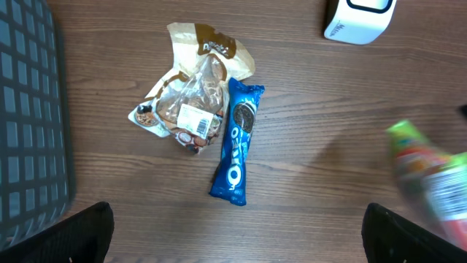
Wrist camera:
Q1. Could you tell me how far to the left or right the blue Oreo pack located at (229, 185) is from the fingers, in cm?
A1. Left 0.8 cm

Q2. Along the approach axis only, how far from the fingertips to the blue Oreo pack located at (229, 185), in cm?
A2. 21.7 cm

Q3. Relative to the gripper, is the snack bag located at (182, 109) on the left? Yes or no?
A3. Yes

Q4. Compute the distance along the gripper's forward axis from the finger tips to the snack bag located at (182, 109). Use cm.
A4. 25.6 cm

